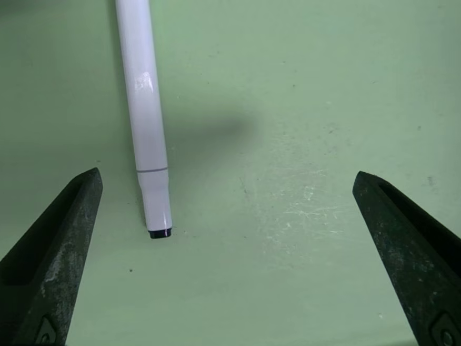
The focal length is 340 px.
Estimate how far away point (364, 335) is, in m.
0.218
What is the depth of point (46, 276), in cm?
7.6
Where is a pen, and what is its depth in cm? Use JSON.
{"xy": [143, 116], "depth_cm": 16.5}
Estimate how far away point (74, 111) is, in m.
0.175
